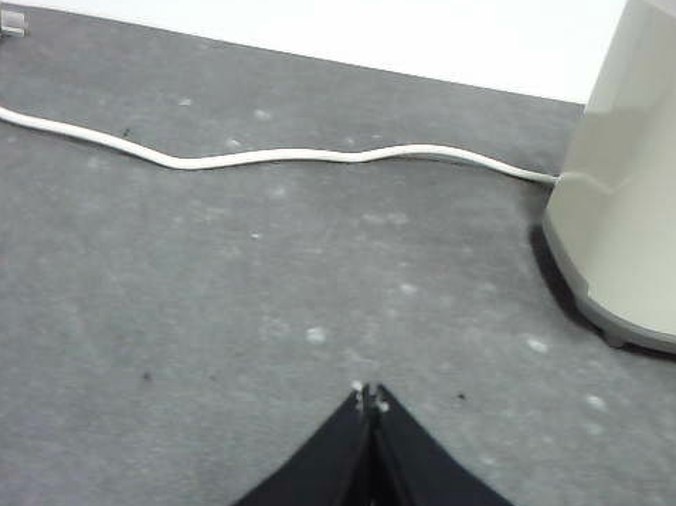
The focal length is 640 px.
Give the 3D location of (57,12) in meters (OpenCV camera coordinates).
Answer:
(-0.308, -0.265, 0.741)

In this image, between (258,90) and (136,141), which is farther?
(258,90)

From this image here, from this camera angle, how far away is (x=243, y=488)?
0.829ft

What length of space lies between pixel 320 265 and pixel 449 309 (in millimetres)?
83

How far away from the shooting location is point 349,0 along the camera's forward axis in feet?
2.409

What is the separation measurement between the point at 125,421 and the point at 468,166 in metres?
0.379

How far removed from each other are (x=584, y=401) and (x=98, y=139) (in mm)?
372

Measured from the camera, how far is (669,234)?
1.023ft

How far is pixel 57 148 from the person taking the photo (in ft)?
1.530

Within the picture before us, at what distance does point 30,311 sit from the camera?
1.053 ft

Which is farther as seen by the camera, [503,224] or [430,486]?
[503,224]

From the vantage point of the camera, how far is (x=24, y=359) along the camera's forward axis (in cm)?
29.4

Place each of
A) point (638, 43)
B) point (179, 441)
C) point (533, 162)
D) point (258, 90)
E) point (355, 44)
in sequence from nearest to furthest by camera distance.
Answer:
point (179, 441)
point (638, 43)
point (533, 162)
point (258, 90)
point (355, 44)

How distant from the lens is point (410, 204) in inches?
18.89

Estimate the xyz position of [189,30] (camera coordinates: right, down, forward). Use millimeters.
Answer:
(-168, -252, 754)

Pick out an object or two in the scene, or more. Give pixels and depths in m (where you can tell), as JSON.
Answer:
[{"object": "plug", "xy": [0, 19], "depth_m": 0.652}, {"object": "cord", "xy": [190, 160]}]

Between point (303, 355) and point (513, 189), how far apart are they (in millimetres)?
286

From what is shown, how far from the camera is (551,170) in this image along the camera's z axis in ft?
1.911
